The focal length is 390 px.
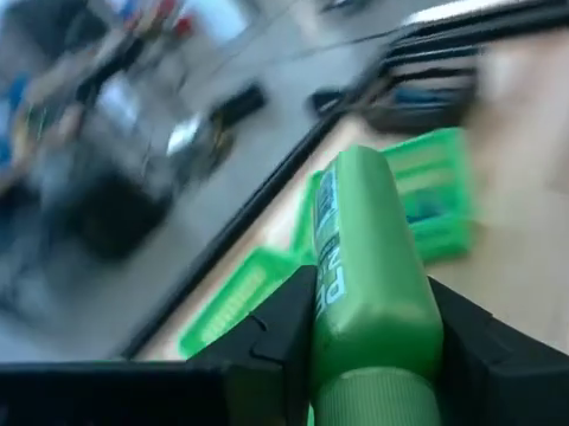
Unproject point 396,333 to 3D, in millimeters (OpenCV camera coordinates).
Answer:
(20, 22, 67)

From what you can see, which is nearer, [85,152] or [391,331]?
[391,331]

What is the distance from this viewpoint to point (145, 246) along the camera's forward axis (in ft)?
9.151

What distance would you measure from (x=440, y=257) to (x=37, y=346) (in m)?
2.944

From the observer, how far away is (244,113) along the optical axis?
352.4 cm

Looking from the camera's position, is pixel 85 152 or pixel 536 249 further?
pixel 85 152

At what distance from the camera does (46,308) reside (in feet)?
9.595

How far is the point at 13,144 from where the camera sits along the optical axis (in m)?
2.851

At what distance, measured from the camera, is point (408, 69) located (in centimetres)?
50.2

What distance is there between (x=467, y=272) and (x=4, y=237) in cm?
315.0

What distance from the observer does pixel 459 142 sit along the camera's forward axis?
31.8cm

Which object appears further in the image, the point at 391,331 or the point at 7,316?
the point at 7,316

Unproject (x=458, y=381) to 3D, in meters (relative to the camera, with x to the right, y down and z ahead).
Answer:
(0.032, 0.031, 0.067)

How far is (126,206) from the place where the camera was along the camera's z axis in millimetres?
2647

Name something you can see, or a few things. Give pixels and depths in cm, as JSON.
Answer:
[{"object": "green bottle", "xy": [370, 278], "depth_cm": 7.5}]

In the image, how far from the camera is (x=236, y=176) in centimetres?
280.3

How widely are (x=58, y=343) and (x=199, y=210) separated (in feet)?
3.830

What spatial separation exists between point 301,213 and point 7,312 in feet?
10.341
